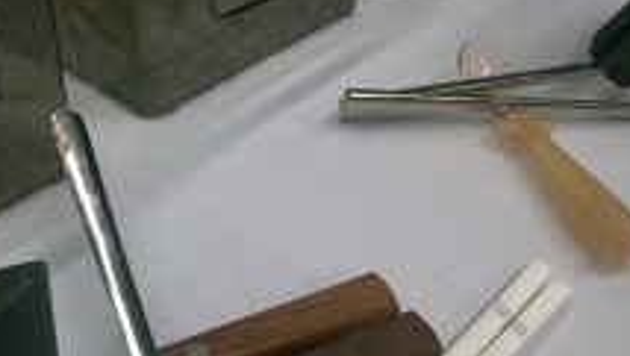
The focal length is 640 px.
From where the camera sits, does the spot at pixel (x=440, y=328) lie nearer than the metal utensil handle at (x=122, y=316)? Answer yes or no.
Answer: No
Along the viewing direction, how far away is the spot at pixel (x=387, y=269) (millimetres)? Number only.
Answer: 206
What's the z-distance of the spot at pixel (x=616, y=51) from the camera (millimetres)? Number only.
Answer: 289
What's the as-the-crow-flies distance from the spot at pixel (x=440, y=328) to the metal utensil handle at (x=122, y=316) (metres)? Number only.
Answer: 0.093
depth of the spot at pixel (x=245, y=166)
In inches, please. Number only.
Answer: 9.4
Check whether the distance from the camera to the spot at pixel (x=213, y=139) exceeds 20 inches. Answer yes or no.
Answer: No
